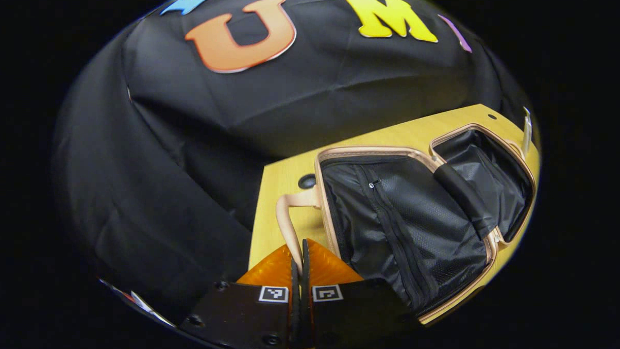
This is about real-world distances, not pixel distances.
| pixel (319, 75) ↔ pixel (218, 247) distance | 0.726 meters |
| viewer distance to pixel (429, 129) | 0.404 meters |
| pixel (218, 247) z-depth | 0.505 meters |
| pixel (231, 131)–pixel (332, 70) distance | 0.328 meters |
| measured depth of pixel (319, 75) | 0.344 meters |
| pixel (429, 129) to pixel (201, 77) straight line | 0.684 meters |
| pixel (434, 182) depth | 0.230 meters |
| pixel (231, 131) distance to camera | 0.405 meters |
